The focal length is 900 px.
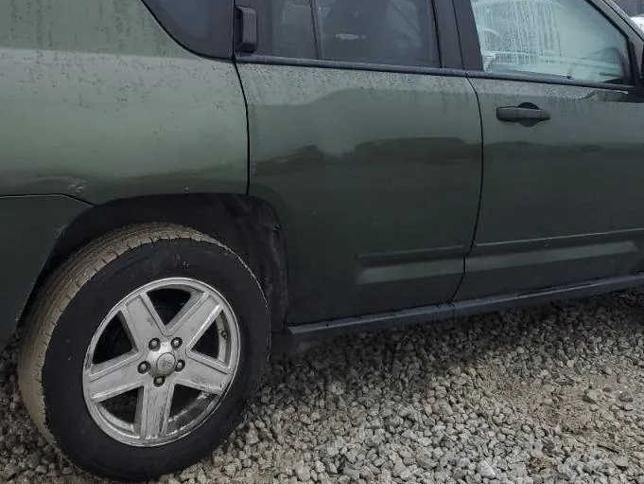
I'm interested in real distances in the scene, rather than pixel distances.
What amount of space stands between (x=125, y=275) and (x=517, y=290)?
67.7 inches

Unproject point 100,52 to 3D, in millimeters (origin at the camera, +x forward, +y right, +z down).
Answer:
(2451, -616, -526)

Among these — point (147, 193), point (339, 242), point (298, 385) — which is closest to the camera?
point (147, 193)

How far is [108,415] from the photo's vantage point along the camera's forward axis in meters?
2.62

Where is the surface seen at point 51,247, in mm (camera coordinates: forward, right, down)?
(2395, -732, 15)

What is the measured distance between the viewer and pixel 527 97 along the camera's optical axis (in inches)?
132

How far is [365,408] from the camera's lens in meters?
3.35

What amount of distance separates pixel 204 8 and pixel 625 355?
249 centimetres

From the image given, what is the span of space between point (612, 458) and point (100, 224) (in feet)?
6.18

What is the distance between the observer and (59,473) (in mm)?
2751

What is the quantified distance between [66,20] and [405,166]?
1.19 m

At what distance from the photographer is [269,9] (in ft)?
9.14

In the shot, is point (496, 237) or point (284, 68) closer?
point (284, 68)

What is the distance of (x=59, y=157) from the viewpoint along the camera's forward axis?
2331 millimetres

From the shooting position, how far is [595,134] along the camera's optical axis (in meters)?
3.53

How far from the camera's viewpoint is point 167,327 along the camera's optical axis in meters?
2.63

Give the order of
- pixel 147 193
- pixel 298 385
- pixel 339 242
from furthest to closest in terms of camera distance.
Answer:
pixel 298 385, pixel 339 242, pixel 147 193

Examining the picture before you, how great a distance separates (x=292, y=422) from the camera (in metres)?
3.21

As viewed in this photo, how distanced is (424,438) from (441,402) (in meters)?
0.29

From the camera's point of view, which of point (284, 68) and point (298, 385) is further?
point (298, 385)

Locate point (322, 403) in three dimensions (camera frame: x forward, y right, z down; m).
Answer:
(3.36, 0.00, 0.60)

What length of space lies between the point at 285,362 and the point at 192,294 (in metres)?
1.09

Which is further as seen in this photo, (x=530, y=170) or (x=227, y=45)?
(x=530, y=170)
